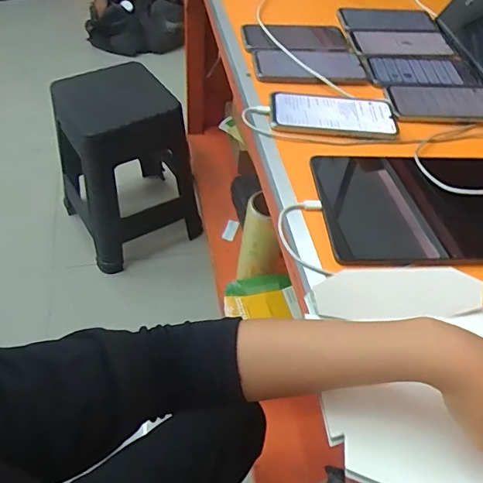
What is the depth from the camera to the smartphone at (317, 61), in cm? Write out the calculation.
Opposite edges: (255, 66), (364, 69)
True span across the view ≈ 16.7 cm
Apparent span = √((364 − 255)² + (69 − 66)²) = 109 px
Focal length ≈ 460 px
Distance = focal length × true span ÷ apparent span = 460 × 16.7 ÷ 109 = 70.5 cm
